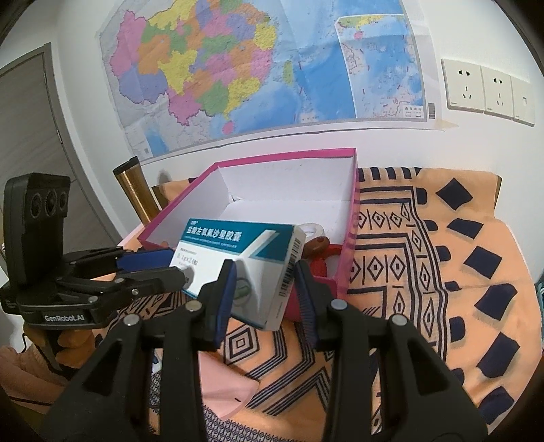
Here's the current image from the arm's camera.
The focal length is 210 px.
Seen from the camera, the open pink box at (289,190) lies at a depth of 405mm.
Of the gold bottle at (136,190) and the orange cloth at (425,272), the one nearer the lens is the orange cloth.
Of the point at (322,214) and the point at (357,319), the one nearer the lens is the point at (357,319).
Relative to the camera, the point at (263,362) sits at a depth of 188mm.
Relative to the camera, the point at (93,171) sits at a depth of 1042mm.
The picture puts the point at (204,209) at a depth of 415mm.
